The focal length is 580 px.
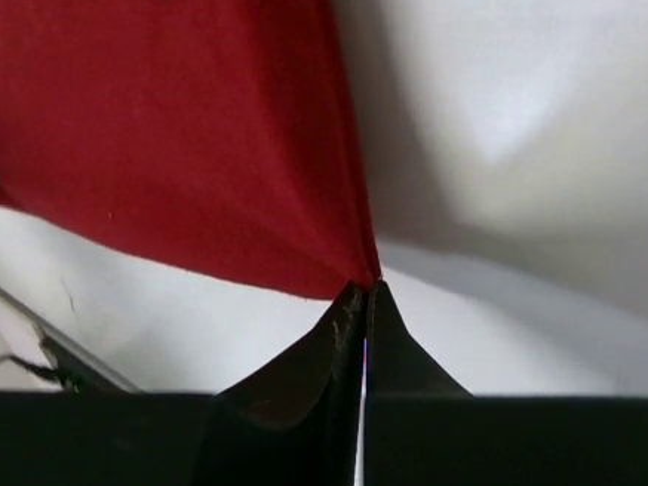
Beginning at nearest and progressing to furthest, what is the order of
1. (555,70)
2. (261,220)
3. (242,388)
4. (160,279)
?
(242,388) < (555,70) < (261,220) < (160,279)

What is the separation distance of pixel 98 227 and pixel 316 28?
0.167m

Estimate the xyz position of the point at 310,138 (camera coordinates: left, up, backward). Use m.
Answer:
(0.003, 0.026, -0.145)

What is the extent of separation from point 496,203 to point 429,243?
2.8cm

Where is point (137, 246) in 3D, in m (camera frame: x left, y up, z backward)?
(0.076, -0.001, -0.249)

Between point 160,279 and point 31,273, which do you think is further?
point 31,273

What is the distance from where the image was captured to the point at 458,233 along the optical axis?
5.71 inches

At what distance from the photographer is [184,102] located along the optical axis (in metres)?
0.175

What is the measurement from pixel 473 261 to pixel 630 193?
47mm

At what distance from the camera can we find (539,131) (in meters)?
0.114

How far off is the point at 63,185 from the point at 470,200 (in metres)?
0.195

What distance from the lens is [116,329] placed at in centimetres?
42.8

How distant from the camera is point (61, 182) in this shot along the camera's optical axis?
263 millimetres

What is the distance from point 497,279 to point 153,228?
5.51 inches

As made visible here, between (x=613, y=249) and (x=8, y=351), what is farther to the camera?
(x=8, y=351)

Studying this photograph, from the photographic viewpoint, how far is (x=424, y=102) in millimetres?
131

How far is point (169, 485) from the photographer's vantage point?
3.3 centimetres

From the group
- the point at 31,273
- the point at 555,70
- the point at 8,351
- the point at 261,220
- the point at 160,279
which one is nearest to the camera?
the point at 555,70

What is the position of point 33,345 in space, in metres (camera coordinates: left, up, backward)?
(0.313, -0.111, -0.672)

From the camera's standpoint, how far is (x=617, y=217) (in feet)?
0.366

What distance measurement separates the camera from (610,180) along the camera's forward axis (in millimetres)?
109

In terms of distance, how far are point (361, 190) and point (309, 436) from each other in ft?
0.338
